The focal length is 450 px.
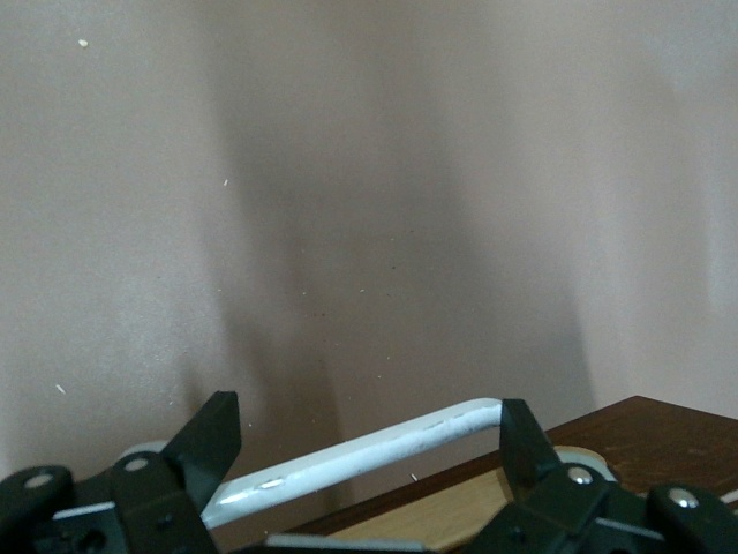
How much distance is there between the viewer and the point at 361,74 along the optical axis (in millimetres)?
287

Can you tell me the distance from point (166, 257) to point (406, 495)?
186 millimetres

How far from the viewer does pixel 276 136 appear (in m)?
0.274

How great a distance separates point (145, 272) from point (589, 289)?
0.300m

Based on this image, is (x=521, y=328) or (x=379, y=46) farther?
(x=521, y=328)

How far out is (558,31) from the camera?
32.3cm

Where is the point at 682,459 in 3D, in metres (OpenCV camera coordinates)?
(0.119, 0.068, 0.170)

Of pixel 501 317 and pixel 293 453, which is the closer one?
pixel 293 453

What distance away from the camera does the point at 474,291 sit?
0.306 metres

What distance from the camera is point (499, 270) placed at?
1.021 ft

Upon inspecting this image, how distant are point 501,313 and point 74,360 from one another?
0.867 feet

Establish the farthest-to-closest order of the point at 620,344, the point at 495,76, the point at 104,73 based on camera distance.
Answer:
the point at 620,344
the point at 495,76
the point at 104,73

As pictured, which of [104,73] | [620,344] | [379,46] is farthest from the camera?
[620,344]

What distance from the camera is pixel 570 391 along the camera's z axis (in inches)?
12.77

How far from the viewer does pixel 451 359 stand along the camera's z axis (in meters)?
0.302

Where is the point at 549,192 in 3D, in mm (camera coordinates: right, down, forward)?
(128, -65, 321)

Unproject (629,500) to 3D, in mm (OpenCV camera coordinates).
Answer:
(56, 47, 96)

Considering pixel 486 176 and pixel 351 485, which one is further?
pixel 486 176

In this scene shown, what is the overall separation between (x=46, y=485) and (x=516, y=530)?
97 mm

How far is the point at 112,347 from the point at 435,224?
209mm

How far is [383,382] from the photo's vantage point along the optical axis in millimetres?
290

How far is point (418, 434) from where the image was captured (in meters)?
0.147
